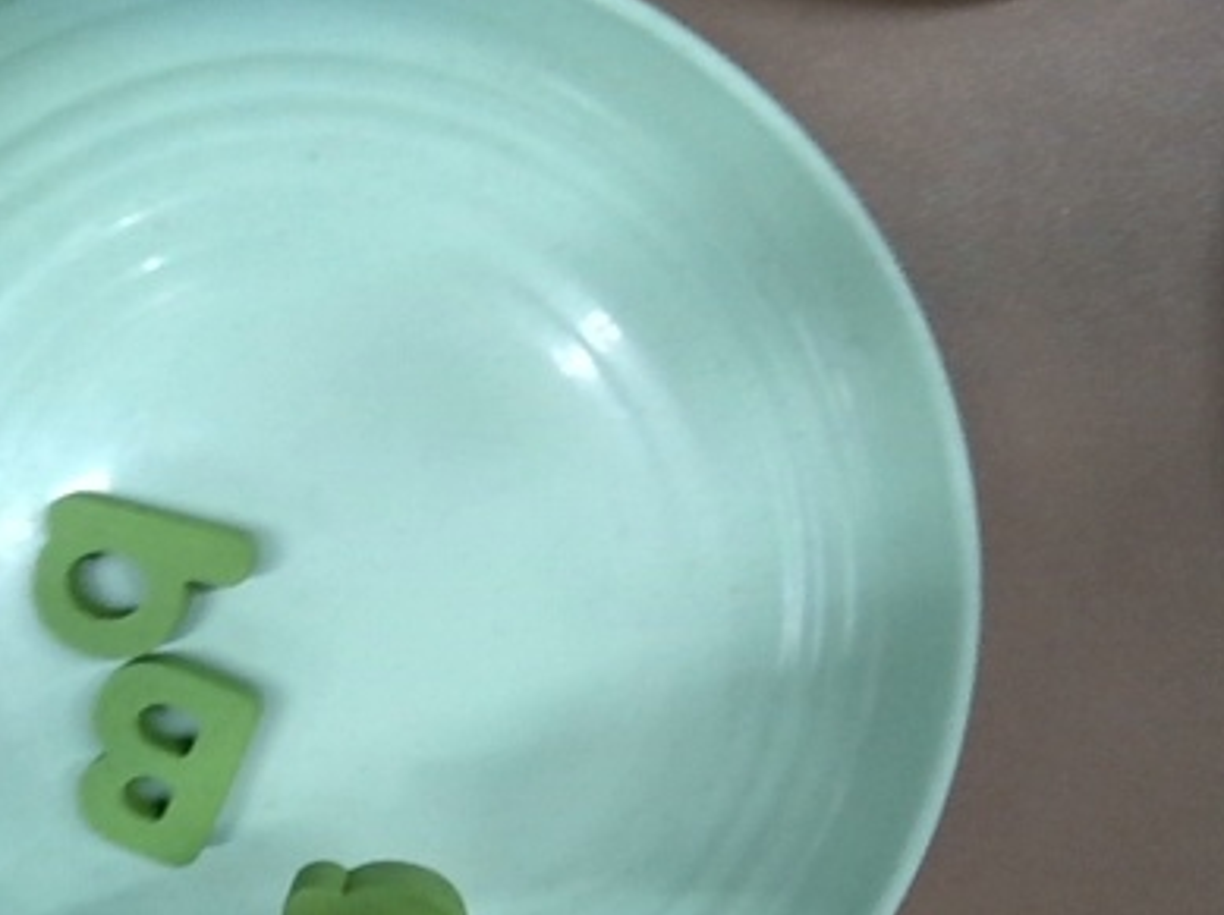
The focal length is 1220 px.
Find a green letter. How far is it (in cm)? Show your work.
Location: (177, 724)
Edges: (125, 844), (196, 666)
Size in pixels = √((196 − 125)² + (844 − 666)²) = 192 px
Actual size ≈ 3.1 cm
Distance = focal length × actual size ÷ size in pixels = 1220 × 3.1 ÷ 192 = 19.7 cm
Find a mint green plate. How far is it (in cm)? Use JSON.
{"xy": [347, 237], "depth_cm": 19.1}
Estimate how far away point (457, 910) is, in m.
0.15
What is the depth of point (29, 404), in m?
0.19
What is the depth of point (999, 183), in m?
0.20
